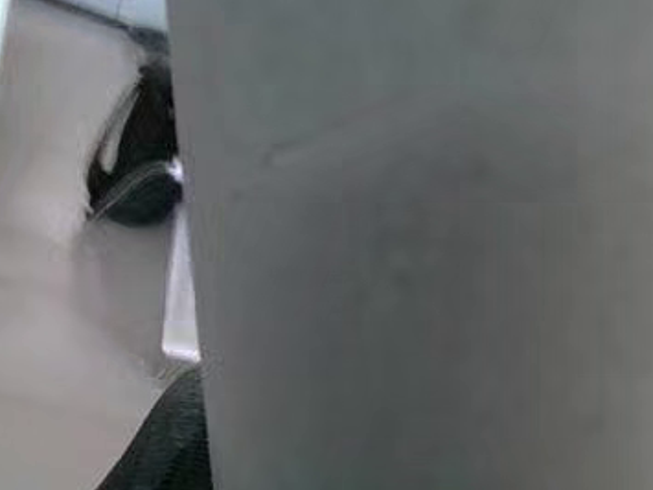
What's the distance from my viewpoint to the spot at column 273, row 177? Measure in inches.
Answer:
roughly 2.2 in
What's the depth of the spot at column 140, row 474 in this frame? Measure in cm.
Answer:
roughly 6.7 cm
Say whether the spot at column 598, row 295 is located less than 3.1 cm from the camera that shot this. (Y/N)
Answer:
N
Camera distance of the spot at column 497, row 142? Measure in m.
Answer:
roughly 0.050 m
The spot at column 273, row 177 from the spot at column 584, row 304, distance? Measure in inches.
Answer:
roughly 1.0 in
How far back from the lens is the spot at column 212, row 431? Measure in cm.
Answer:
roughly 5.9 cm
